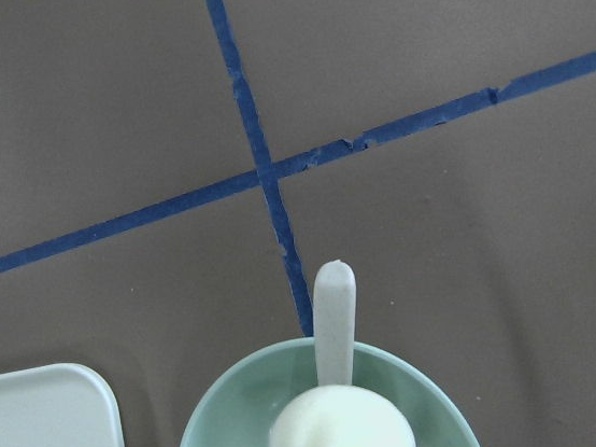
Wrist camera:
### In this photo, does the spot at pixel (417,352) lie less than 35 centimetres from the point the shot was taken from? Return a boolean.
true

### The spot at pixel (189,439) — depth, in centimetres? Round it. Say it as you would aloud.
twenty-two centimetres

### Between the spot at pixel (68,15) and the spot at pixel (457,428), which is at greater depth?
the spot at pixel (68,15)

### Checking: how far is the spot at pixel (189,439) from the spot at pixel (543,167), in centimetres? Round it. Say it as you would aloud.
twenty-two centimetres

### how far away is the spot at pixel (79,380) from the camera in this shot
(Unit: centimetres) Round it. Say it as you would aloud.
thirty centimetres

